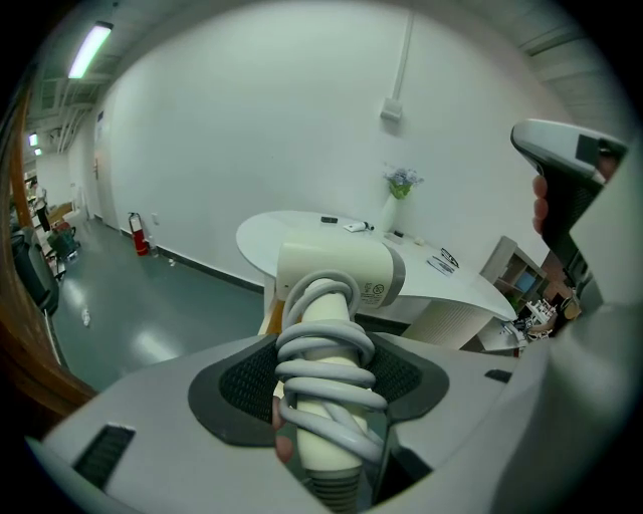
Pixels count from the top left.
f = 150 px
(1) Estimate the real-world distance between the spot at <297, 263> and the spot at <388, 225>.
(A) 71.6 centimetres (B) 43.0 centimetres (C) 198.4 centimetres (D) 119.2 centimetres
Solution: (A)
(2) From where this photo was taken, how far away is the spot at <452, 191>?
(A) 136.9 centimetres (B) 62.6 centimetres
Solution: (B)
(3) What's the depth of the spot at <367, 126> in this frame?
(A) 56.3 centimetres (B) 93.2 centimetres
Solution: (A)
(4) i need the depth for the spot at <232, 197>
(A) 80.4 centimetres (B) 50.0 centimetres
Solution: (A)
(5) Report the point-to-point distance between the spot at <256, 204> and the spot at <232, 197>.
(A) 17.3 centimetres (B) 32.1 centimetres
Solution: (A)
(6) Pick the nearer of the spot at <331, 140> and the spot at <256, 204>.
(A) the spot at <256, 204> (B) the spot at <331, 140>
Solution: (B)
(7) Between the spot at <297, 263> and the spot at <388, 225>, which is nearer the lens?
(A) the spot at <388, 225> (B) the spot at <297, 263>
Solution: (B)
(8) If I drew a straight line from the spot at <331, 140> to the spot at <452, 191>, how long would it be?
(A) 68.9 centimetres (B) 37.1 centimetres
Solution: (A)
